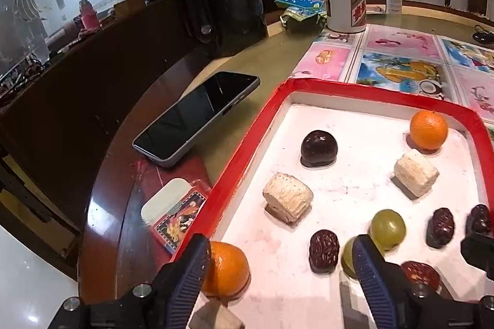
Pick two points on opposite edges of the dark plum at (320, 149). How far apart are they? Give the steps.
Actual span ~ 2.9 cm
Edge pixels: (300, 149), (338, 149)
Span in pixels = 338 - 300 = 38 px
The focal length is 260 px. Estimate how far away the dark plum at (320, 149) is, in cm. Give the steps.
Distance = focal length * actual span / span in pixels = 260 * 2.9 / 38 = 19.8 cm
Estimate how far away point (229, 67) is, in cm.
38.2
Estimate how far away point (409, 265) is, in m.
0.134
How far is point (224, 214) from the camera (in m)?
0.183
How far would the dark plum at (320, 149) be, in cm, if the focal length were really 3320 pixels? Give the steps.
Distance = focal length * actual span / span in pixels = 3320 * 2.9 / 38 = 253.4 cm
